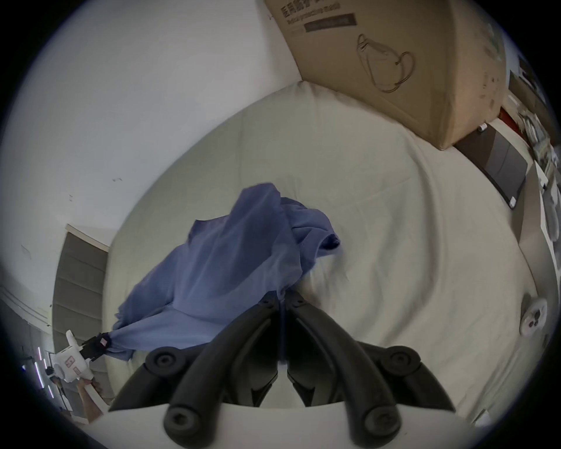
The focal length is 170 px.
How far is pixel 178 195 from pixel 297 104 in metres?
0.411

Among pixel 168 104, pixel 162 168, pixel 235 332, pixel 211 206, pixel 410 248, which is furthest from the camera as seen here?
pixel 162 168

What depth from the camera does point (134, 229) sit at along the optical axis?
19.44 inches

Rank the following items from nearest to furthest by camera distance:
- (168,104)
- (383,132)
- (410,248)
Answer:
(410,248) < (383,132) < (168,104)

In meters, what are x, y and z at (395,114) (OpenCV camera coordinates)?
(0.219, -0.210, 0.218)

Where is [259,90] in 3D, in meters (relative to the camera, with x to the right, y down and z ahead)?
(-0.081, -0.511, 0.491)

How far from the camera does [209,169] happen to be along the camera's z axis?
383 millimetres

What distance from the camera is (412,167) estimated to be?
18.1 cm

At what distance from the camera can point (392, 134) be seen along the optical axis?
0.217m

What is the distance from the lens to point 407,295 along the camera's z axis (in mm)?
129

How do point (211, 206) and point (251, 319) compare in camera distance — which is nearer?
point (251, 319)

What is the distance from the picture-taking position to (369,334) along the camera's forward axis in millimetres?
129

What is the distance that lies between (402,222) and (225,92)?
0.661 meters

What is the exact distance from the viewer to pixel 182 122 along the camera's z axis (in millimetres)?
480

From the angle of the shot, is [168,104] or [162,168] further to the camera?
[162,168]

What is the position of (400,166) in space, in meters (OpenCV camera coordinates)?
(0.174, -0.084, 0.189)

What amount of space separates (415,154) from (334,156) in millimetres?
134

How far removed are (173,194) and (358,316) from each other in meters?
0.525

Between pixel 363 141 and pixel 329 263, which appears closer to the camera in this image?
pixel 329 263

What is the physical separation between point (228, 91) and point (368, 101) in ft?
1.580

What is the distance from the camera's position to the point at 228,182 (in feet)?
1.048

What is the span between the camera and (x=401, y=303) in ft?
0.422

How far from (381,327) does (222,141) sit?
53.9 cm
